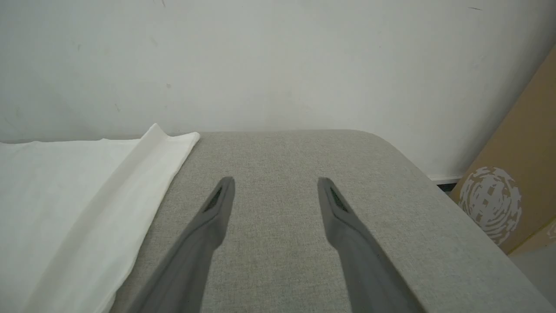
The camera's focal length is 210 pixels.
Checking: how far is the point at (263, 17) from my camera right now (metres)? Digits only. 0.411
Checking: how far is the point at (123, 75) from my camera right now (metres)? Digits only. 0.444
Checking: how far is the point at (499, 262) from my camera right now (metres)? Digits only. 0.207
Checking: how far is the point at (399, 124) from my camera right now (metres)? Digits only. 0.600
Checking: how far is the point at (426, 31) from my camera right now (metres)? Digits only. 0.456
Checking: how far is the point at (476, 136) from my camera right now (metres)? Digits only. 0.661
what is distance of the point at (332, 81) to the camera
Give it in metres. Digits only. 0.507
